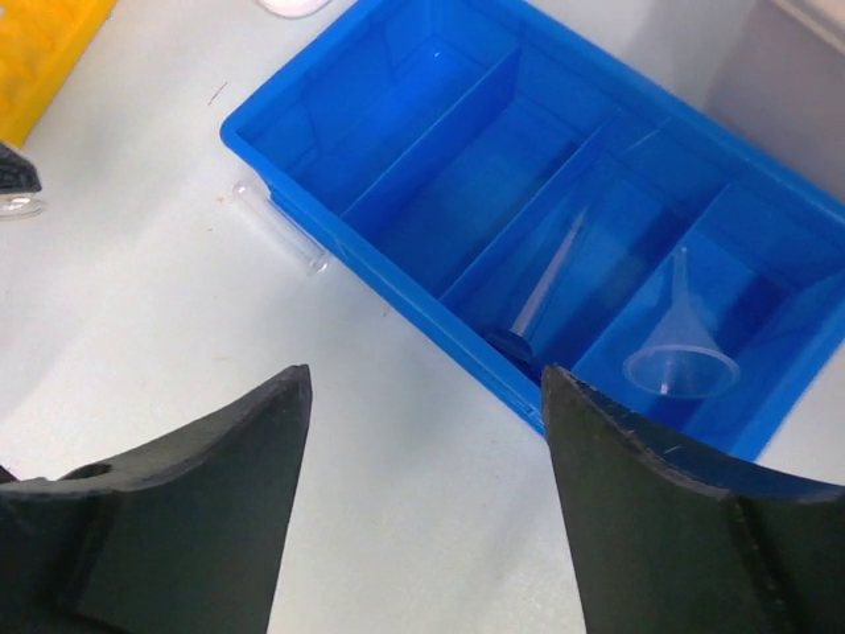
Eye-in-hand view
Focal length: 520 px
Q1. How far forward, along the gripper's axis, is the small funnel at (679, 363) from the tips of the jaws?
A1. I'd say 0.098m.

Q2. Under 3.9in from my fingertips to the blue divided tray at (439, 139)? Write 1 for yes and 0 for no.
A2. 0

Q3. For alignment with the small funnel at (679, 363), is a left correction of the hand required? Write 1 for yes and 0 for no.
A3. 0

